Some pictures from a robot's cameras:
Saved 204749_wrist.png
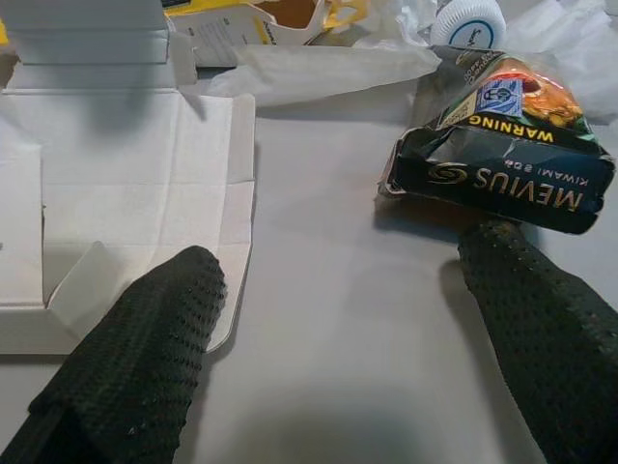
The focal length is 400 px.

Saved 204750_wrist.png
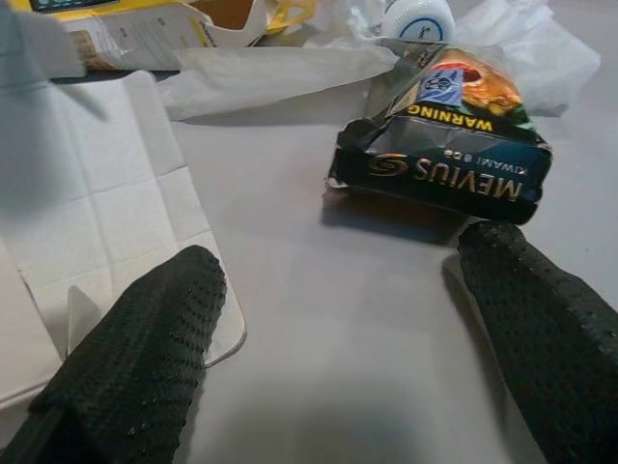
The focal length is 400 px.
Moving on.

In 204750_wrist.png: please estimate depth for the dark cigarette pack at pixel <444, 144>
10 centimeters

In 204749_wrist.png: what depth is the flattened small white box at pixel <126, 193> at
12 centimeters

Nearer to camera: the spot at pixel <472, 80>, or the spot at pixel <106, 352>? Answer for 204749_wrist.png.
the spot at pixel <106, 352>

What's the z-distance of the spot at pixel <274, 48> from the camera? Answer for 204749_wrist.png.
16 centimeters

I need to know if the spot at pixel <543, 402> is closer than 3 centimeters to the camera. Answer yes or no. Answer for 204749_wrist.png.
no

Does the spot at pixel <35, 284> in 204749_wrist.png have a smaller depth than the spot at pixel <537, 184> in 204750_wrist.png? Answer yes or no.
yes

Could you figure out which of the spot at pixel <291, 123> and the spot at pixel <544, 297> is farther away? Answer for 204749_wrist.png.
the spot at pixel <291, 123>

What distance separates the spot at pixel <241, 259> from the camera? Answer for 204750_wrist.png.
12 centimeters

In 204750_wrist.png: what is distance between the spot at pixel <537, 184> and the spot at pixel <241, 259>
8 centimeters

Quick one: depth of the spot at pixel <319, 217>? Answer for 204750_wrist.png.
13 centimeters

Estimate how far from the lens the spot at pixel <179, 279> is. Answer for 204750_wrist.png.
8 centimeters

